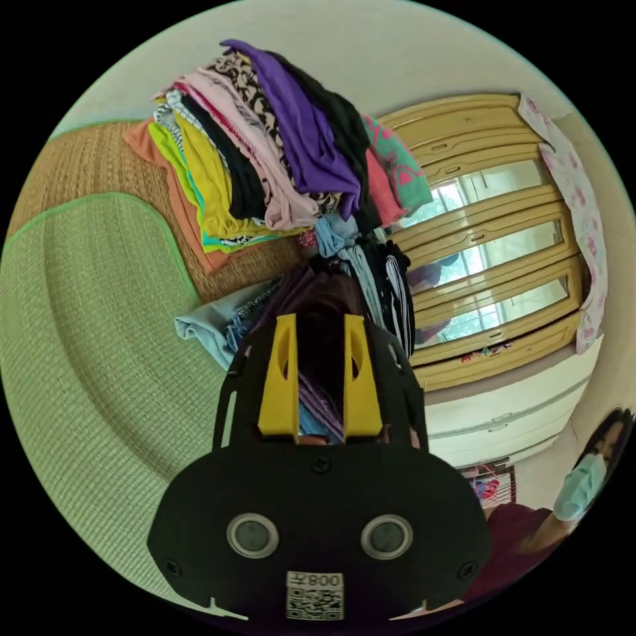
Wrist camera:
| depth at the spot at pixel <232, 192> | 0.24 m |
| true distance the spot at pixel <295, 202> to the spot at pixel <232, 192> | 0.11 m |
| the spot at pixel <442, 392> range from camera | 1.70 m |
